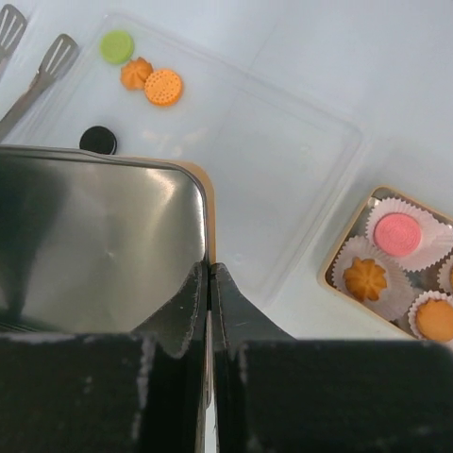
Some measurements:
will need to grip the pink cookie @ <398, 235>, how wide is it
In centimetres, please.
I'd estimate 4.6 centimetres.
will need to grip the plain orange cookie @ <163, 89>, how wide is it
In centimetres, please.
I'd estimate 4.7 centimetres.
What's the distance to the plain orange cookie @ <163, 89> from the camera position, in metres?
About 0.450 metres.
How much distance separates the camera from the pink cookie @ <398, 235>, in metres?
It's about 0.378 metres away.
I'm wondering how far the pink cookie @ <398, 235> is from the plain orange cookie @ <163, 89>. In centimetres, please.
31.6 centimetres
